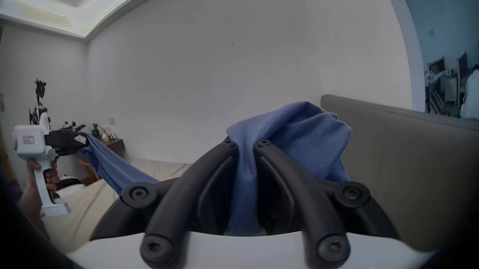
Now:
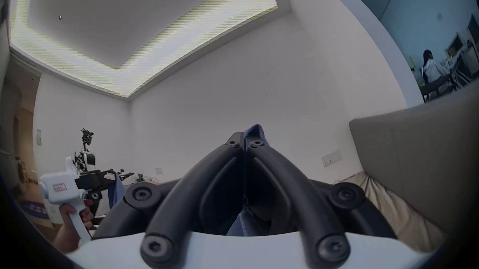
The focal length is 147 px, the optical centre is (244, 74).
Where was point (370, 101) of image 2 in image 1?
[360, 82]
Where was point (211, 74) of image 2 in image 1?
[173, 11]
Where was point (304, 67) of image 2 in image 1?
[284, 22]
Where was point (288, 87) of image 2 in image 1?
[260, 41]
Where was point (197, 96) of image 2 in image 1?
[155, 36]
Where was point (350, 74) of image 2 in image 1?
[341, 43]
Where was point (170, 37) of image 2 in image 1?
out of view
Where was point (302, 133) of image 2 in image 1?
[267, 97]
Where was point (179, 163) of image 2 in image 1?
[130, 113]
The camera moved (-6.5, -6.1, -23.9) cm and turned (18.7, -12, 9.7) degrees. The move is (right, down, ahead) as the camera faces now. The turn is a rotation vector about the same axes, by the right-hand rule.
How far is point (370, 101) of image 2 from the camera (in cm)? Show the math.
Same point in image 1: (360, 82)
Lens distortion: too large to triangulate
Depth by eye ~ 65.5 cm
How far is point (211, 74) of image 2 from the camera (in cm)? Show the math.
Same point in image 1: (173, 11)
Lens distortion: too large to triangulate
Depth by eye ~ 179.8 cm
